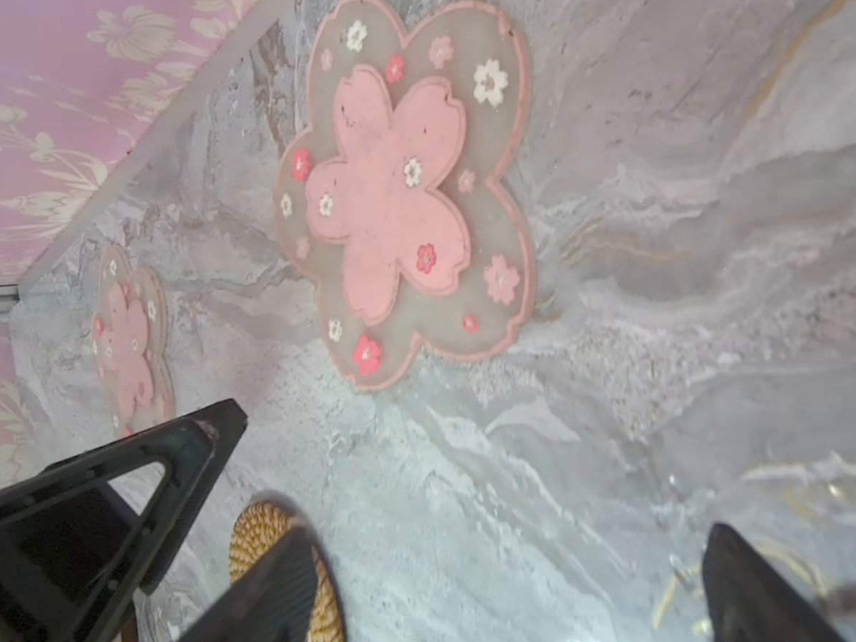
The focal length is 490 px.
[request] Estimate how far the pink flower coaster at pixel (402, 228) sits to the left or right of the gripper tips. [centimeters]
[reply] 4.2 centimeters left to line up with the pink flower coaster at pixel (402, 228).
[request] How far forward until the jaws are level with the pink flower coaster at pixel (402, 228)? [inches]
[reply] 4.8 inches more.
